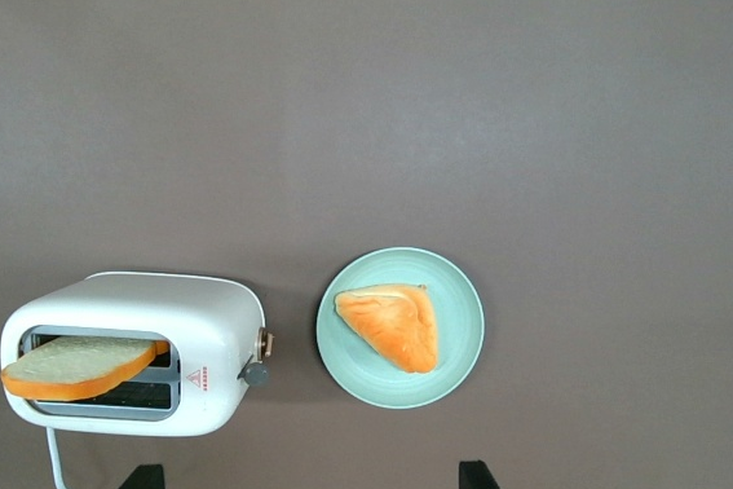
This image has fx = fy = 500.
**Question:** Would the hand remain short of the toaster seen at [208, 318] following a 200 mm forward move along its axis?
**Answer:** Yes

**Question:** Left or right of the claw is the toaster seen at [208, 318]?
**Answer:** The toaster seen at [208, 318]? left.

